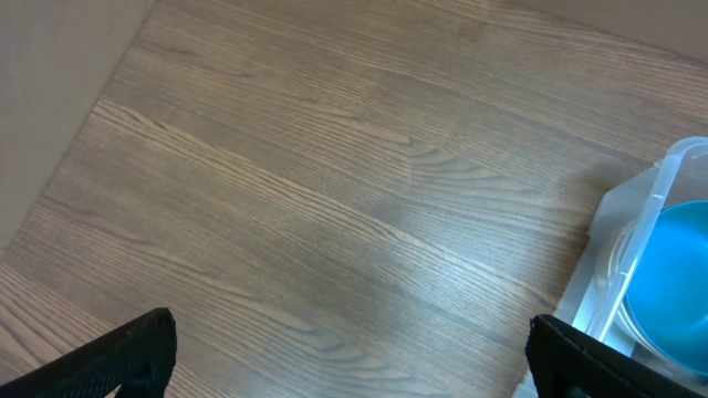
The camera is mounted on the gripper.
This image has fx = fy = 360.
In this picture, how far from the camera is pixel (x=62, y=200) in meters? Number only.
0.530
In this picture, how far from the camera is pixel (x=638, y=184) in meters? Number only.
0.381
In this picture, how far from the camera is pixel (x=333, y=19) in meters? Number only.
0.548
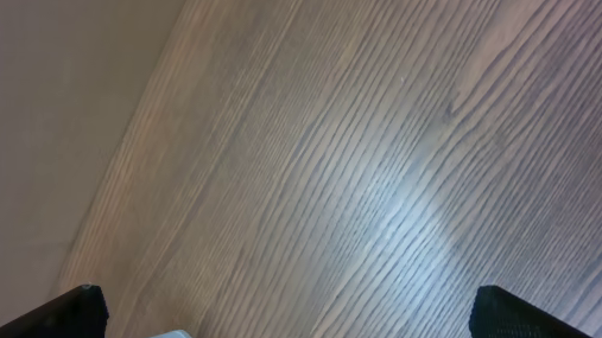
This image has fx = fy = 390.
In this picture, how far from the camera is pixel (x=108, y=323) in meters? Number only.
0.535
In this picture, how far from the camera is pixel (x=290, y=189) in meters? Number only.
0.436
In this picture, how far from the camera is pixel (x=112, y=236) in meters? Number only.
0.543
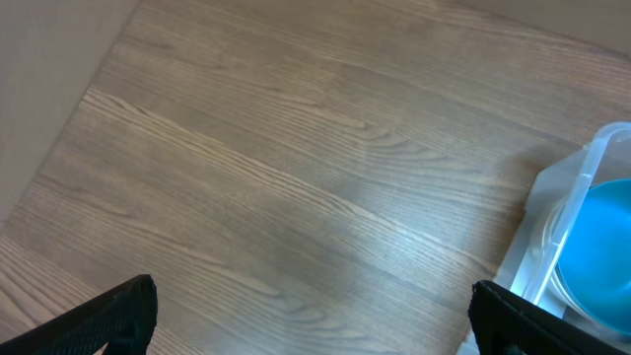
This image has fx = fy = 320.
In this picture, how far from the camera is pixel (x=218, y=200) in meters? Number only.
0.498
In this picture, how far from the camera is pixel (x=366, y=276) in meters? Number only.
0.458
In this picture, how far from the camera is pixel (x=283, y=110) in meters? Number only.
0.517
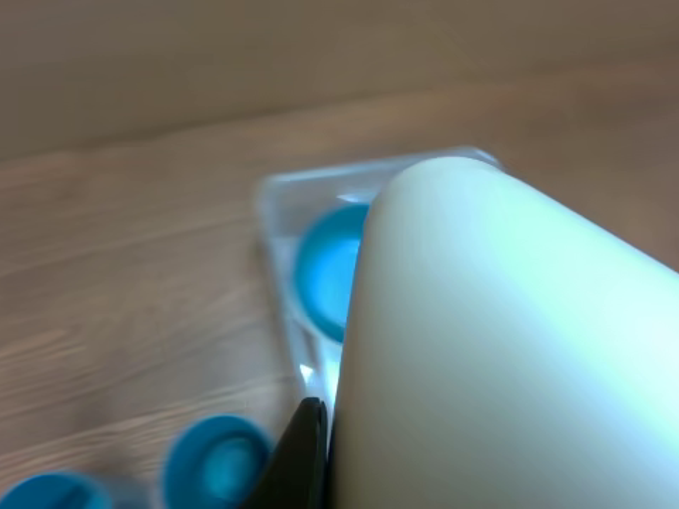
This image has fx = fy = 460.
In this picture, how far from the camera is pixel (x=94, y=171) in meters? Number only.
0.617
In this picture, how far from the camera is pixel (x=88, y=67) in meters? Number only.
0.524
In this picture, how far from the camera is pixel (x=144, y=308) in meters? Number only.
0.553
